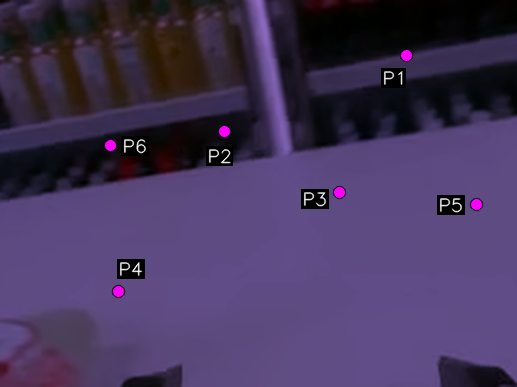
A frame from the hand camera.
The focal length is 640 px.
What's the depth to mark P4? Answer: 0.437 m
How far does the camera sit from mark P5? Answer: 0.442 m
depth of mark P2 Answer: 1.352 m
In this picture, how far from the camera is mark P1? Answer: 1.058 m
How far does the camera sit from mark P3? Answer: 0.504 m
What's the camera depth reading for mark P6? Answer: 1.416 m
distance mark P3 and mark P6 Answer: 0.994 m
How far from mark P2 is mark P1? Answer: 0.441 m
